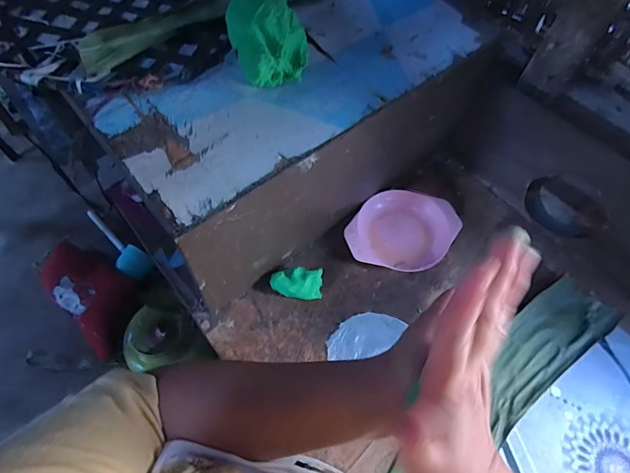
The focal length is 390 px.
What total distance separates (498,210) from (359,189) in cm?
27.1

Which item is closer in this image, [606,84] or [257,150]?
[257,150]

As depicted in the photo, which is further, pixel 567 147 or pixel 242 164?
pixel 567 147

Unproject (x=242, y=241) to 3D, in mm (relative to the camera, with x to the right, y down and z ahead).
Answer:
(-89, 6, 464)

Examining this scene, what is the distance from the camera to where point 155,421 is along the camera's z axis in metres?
0.257

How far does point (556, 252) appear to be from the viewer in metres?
0.657

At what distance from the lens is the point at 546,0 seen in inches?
26.31

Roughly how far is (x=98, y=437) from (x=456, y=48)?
1.869ft

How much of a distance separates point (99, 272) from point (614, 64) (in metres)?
1.351

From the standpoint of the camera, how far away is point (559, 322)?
612 millimetres

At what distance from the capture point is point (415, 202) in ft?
2.132

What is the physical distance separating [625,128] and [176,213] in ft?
2.114

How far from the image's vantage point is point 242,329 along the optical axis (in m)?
0.563

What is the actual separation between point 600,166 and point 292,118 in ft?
1.549

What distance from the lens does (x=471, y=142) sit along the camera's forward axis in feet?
2.349

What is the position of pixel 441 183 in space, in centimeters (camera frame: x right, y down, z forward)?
(22.5, -9.7, 72.5)

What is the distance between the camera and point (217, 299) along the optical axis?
54.8cm

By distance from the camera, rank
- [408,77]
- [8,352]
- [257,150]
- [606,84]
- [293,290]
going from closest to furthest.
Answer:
[257,150], [408,77], [293,290], [606,84], [8,352]

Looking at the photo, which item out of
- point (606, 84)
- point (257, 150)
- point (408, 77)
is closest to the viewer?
point (257, 150)

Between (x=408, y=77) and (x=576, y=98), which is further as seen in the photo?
(x=576, y=98)

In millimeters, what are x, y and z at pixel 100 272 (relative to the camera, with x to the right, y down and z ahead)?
(-692, 117, 1218)

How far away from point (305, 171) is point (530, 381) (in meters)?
0.429

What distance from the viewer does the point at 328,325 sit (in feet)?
1.925
